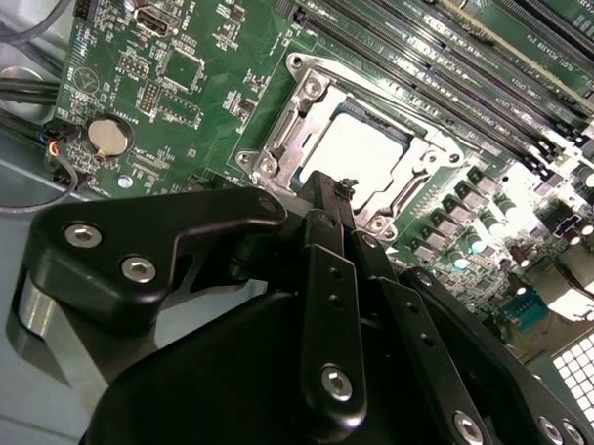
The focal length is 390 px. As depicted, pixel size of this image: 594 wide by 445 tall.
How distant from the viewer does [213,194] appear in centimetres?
10.2

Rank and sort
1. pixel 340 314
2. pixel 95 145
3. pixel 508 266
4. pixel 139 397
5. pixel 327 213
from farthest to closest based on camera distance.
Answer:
pixel 508 266 > pixel 95 145 > pixel 327 213 > pixel 340 314 > pixel 139 397

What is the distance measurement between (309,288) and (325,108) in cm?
12.0

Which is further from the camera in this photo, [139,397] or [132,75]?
[132,75]

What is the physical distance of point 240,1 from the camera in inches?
6.48

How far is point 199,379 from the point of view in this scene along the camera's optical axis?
62 millimetres

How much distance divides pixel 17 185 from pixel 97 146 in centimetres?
4.7

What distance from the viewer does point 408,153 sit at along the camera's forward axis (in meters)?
0.19

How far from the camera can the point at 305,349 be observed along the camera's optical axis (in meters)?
0.07

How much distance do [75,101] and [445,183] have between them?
0.645ft

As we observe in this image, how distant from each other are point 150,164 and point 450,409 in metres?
0.19

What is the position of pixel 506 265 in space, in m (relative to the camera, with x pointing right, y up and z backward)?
(0.128, -0.027, -0.235)

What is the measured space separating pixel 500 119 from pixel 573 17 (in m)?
0.05

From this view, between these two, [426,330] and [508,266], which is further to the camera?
[508,266]

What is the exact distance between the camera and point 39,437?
0.13 meters

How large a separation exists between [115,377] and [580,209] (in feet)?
0.80

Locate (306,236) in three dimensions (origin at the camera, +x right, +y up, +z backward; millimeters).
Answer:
(3, -4, -108)

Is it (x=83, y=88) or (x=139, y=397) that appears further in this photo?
(x=83, y=88)

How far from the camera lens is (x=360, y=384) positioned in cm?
6.5

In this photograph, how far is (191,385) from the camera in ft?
0.20

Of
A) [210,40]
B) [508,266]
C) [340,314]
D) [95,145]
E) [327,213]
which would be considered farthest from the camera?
[508,266]

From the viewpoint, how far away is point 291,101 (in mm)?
181

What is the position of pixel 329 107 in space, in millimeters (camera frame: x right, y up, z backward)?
(15, 54, -181)
